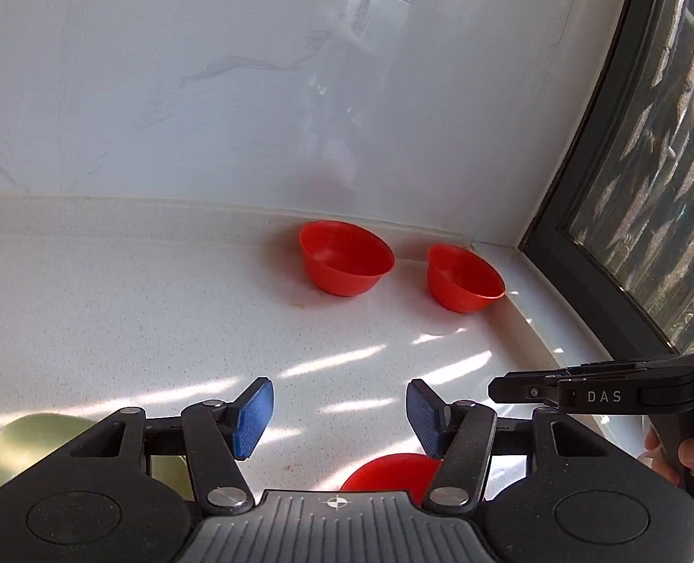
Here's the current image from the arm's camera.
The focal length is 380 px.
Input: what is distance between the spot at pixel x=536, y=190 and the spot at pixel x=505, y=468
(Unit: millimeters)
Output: 454 millimeters
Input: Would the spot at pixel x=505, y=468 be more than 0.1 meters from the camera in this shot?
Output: yes
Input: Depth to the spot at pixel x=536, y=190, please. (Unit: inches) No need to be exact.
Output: 22 inches
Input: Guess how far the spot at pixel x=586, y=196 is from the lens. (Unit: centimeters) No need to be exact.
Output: 50 centimeters
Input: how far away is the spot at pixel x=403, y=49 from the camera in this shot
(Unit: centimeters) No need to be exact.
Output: 36 centimeters
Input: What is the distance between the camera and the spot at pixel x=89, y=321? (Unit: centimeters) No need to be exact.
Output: 30 centimeters
